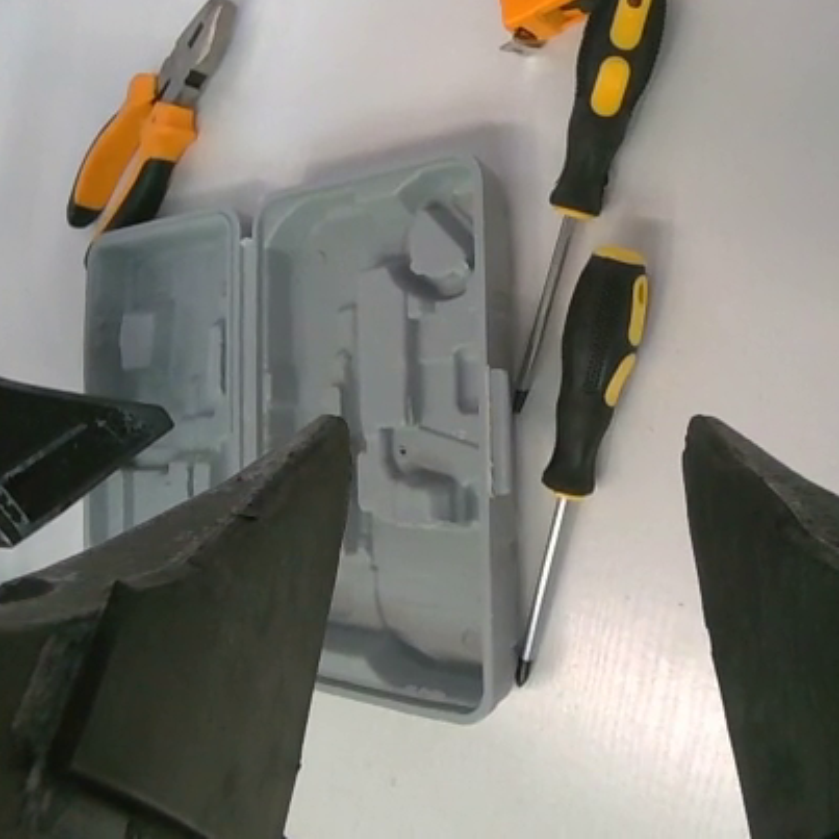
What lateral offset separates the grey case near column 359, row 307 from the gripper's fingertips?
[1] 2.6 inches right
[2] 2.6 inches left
2
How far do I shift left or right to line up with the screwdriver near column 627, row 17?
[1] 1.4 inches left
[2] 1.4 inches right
2
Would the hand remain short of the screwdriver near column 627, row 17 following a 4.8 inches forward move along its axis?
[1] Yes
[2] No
1
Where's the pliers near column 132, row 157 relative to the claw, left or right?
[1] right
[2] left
2
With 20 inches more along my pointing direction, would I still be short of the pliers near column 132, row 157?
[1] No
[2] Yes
1
